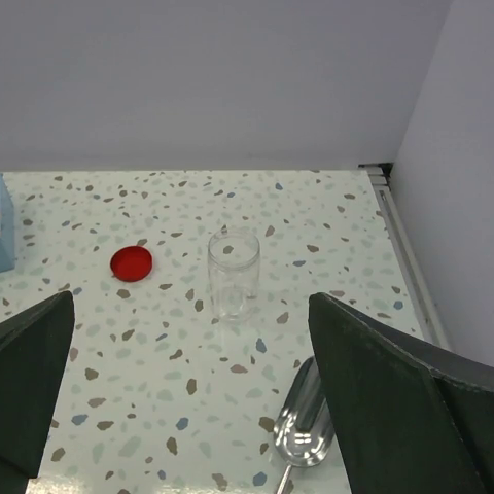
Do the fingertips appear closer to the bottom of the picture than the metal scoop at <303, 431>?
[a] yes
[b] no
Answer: [b] no
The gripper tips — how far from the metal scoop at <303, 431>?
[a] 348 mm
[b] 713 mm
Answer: [a] 348 mm
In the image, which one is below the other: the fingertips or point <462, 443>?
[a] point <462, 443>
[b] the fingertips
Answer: [a] point <462, 443>
